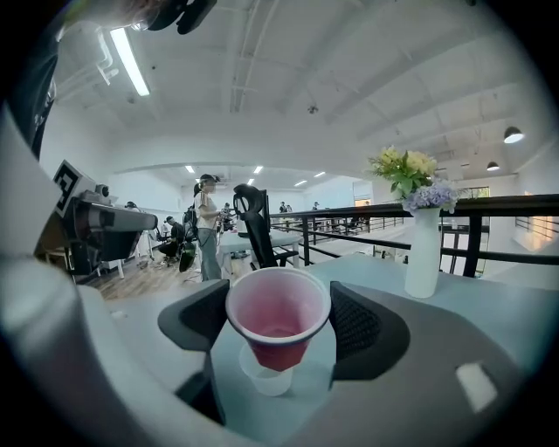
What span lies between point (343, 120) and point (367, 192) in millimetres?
2778

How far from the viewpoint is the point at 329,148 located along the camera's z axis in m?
3.405

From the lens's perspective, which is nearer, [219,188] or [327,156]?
[327,156]

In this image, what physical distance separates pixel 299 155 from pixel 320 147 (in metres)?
0.741

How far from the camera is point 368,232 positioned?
4093mm

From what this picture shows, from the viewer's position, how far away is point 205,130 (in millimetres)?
2281

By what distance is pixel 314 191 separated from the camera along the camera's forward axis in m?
5.255

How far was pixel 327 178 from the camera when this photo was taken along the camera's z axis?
199.69 inches

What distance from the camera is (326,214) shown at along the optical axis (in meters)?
1.137

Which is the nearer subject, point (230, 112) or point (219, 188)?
point (230, 112)

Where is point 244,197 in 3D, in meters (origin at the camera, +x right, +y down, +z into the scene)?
(-0.191, -0.120, 0.706)

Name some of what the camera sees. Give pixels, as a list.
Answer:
- clear cup [267,382]

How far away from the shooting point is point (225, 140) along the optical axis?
247.4cm

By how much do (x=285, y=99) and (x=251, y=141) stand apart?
4.013 feet

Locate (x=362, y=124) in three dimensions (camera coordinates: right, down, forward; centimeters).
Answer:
(247.0, -284.5, 306.3)

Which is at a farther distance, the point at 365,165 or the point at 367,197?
the point at 367,197

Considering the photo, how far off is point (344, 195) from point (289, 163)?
2.944 m

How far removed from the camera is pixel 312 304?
0.086 meters
